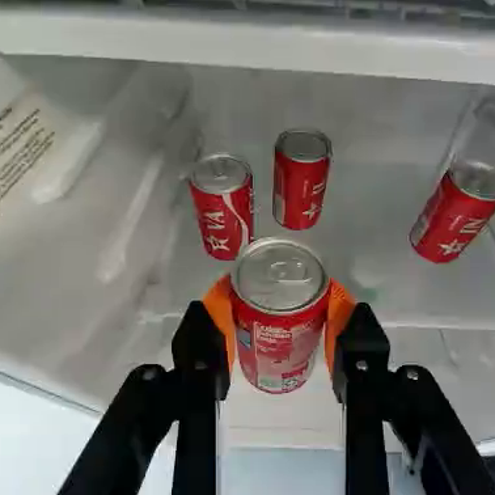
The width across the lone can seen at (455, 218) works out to 5.7 cm.
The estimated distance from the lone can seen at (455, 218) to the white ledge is 23.1 cm.
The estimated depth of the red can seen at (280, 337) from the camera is 16.5 cm.
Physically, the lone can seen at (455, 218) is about 10.9 cm in length.
